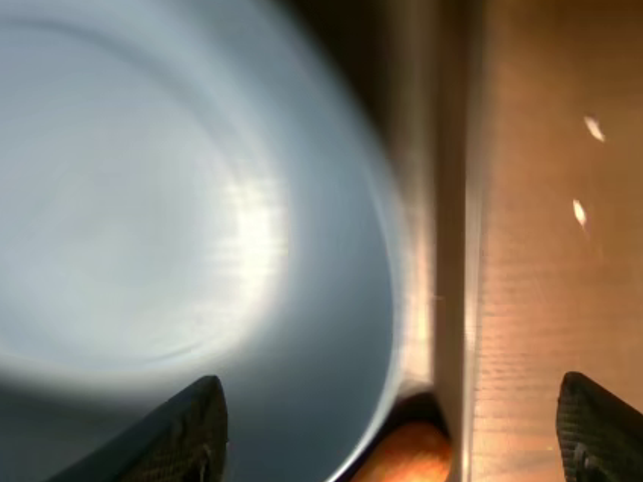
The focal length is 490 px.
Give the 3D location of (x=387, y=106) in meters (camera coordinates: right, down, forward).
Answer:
(0.019, -0.039, 0.141)

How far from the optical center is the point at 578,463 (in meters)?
0.077

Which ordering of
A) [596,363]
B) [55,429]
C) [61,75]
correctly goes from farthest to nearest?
[55,429]
[596,363]
[61,75]

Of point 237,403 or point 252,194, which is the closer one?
point 252,194

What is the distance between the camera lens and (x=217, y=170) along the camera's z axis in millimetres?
156

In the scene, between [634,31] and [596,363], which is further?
[596,363]

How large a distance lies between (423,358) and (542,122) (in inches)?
3.73

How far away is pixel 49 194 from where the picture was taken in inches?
6.56

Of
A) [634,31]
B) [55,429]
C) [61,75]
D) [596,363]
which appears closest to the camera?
[634,31]

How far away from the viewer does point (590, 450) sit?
0.068 meters

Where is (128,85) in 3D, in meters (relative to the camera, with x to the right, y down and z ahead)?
(-0.055, -0.045, 0.147)

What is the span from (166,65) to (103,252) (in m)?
0.068

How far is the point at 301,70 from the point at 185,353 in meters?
0.115

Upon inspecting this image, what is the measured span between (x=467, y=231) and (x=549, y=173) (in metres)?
0.031

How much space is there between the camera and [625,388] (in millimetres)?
183

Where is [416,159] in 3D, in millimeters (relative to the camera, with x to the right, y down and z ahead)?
(29, -25, 146)

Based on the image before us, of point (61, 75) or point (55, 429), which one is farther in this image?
point (55, 429)

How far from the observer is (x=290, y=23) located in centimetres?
13.4

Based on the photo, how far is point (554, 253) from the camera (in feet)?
0.520

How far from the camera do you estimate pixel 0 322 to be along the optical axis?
7.65 inches

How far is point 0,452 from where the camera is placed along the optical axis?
203 millimetres

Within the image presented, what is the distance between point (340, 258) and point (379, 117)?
49 millimetres

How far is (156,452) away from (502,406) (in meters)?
0.156
